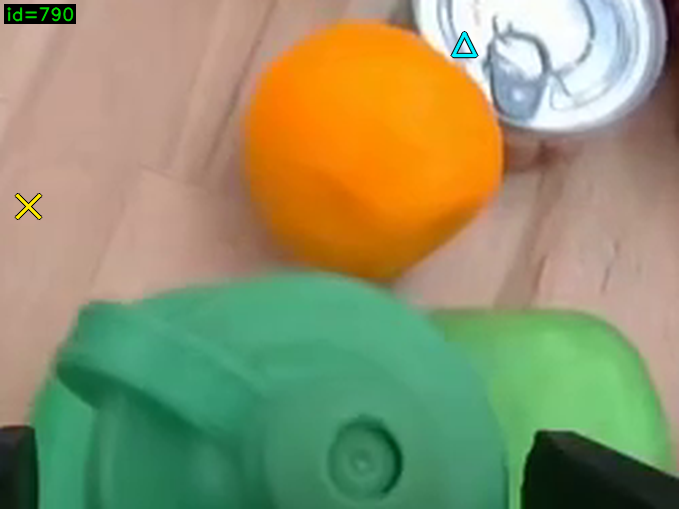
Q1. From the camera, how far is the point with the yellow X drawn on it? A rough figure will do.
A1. 11 in

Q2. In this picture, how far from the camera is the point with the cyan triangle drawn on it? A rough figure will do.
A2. 11 in

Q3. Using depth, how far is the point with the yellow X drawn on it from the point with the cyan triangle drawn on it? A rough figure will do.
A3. 6 in

